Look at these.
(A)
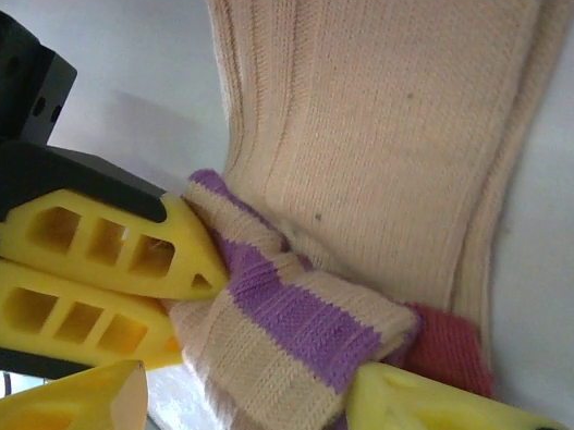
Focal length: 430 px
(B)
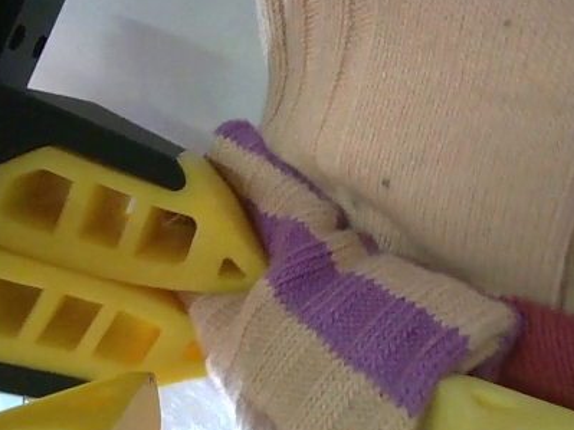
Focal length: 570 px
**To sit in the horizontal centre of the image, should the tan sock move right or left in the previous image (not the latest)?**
Left.

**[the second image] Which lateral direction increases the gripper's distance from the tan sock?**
Left.

